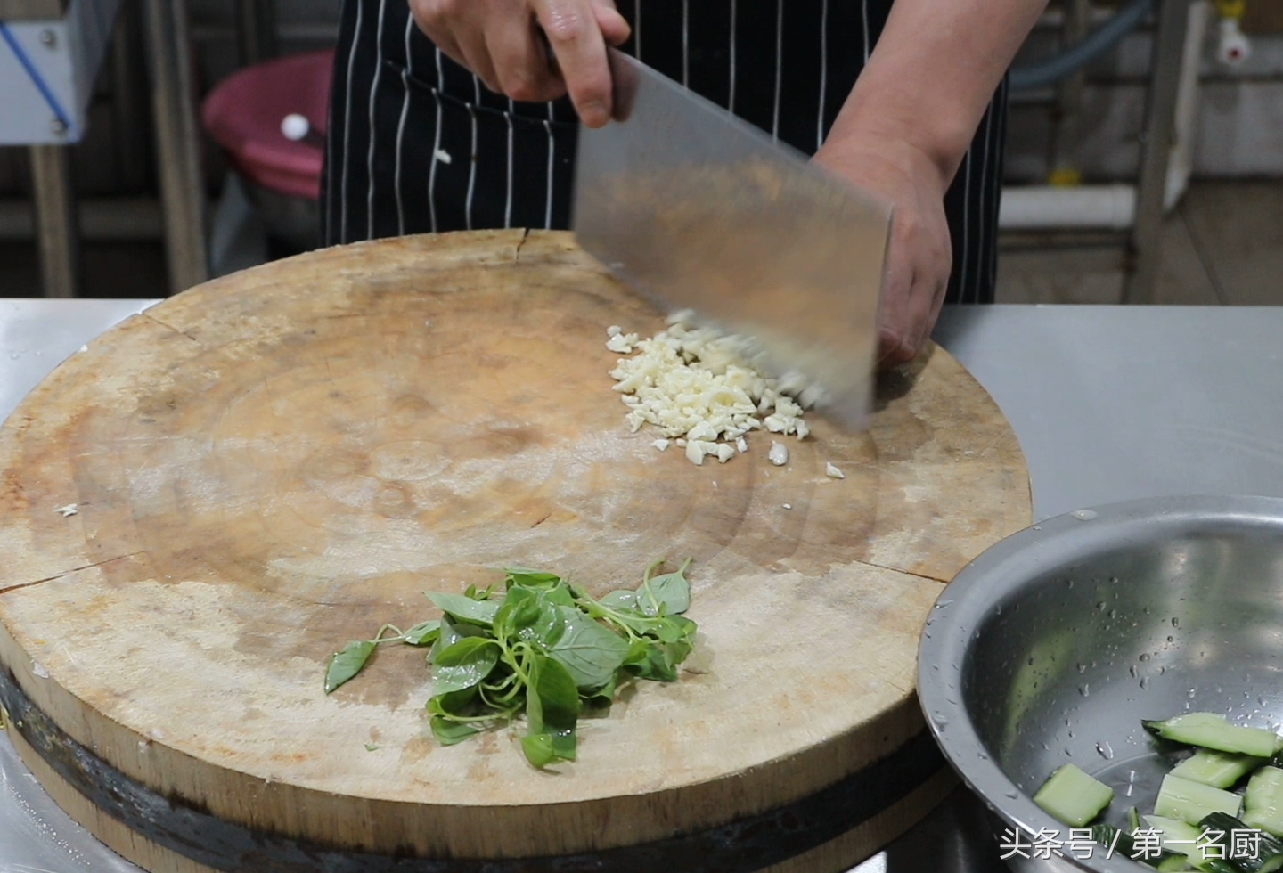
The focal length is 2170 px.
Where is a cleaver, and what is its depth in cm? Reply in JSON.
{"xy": [737, 233], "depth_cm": 113.7}
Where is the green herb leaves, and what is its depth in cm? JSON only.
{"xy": [538, 653], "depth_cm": 92.0}
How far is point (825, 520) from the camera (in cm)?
103.6
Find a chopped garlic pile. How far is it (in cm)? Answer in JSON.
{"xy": [700, 390], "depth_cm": 112.4}
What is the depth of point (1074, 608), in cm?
96.6
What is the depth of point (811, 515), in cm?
104.0
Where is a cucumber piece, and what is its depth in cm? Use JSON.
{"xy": [1216, 767], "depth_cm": 93.9}
